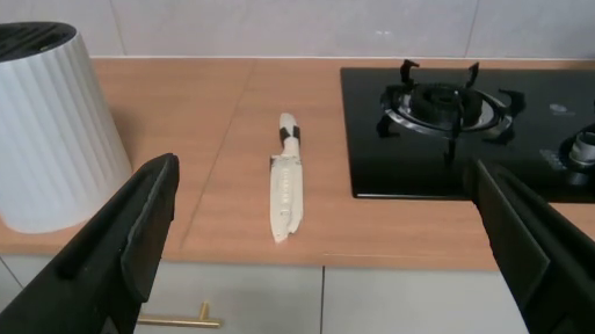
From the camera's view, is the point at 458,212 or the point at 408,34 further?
the point at 408,34

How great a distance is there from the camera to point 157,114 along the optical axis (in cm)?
65.4

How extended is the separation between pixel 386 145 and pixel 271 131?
181 millimetres

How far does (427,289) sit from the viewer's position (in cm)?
44.9

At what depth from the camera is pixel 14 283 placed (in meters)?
0.483

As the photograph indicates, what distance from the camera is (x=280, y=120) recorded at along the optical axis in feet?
2.100

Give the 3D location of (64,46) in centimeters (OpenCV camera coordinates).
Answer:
(-22.9, -11.8, 37.0)

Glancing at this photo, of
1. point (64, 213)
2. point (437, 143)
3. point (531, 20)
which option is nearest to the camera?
point (64, 213)

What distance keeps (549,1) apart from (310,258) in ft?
2.583

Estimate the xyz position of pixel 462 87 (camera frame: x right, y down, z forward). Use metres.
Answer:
(0.301, -0.145, 0.692)

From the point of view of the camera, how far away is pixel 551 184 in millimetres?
496

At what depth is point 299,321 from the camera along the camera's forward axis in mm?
517

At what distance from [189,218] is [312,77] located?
0.448 meters

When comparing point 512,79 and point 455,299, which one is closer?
point 455,299

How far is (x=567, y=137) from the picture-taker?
58.8 cm

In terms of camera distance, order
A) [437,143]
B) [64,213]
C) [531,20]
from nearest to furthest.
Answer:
[64,213] → [437,143] → [531,20]

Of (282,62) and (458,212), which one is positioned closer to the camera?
(458,212)

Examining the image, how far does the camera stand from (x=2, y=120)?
34.3 centimetres

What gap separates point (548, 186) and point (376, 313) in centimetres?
28.2

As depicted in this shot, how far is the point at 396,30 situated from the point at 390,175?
471 millimetres

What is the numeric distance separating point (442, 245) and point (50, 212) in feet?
1.423

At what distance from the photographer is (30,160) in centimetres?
37.3

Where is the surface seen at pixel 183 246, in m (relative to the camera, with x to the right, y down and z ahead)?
(-0.125, 0.087, 0.412)
